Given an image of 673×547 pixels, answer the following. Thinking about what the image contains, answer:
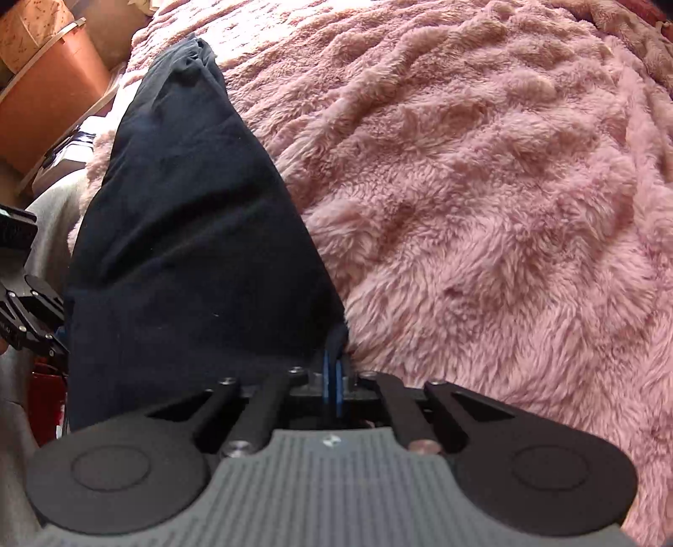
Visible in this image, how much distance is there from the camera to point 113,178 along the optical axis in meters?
0.295

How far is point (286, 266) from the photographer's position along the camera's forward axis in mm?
174

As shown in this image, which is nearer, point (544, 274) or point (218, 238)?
point (544, 274)

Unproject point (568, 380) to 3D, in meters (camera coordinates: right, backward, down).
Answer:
(0.114, -0.117, 0.046)

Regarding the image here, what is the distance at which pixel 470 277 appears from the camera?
15.4 cm

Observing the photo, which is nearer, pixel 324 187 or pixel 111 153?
pixel 324 187

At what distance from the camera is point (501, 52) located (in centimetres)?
24.8

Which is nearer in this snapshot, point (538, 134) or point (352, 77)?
point (538, 134)

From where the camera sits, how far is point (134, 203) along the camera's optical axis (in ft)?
0.823

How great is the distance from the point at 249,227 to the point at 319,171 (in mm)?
63

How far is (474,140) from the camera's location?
198mm

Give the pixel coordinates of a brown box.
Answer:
[46,97]

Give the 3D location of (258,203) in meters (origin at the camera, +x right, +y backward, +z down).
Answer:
(-0.048, -0.196, -0.053)

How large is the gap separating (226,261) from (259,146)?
0.338 feet

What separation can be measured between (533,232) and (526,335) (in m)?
0.066

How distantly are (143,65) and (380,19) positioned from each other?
1.902 ft

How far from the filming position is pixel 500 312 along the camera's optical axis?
0.142 m

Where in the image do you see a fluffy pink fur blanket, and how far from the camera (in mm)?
(484, 189), 176 mm

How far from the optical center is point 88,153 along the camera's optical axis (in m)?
0.684
